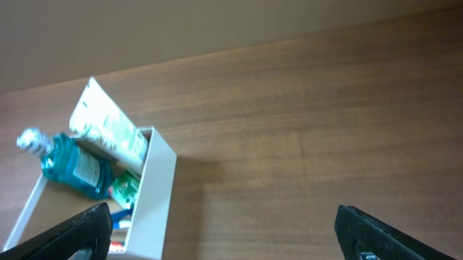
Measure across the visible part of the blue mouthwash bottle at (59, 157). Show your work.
Physical span ≈ 16.4 cm
Edge pixels: (22, 134), (107, 188)
Apparent span = sqrt((107 - 22)^2 + (188 - 134)^2) = 101 px
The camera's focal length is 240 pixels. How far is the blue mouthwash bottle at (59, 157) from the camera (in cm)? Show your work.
Depth = focal length * physical span / apparent span = 240 * 16.4 / 101 = 39.0 cm
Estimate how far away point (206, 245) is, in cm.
35.9
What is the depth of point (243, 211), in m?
0.378
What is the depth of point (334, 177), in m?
0.378
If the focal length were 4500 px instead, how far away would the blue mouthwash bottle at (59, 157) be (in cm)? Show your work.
Depth = focal length * physical span / apparent span = 4500 * 16.4 / 101 = 730.7 cm
